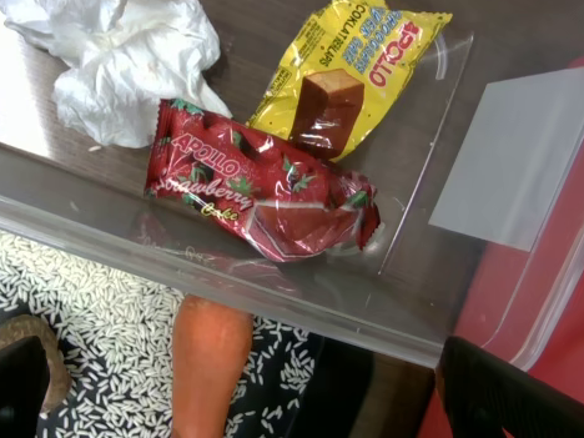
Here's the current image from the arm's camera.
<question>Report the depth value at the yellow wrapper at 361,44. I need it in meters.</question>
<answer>0.186 m.</answer>
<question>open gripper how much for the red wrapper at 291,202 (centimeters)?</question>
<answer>4.9 cm.</answer>
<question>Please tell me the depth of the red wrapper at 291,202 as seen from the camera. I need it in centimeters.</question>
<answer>18.6 cm.</answer>
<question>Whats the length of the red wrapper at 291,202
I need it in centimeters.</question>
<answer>10.7 cm.</answer>
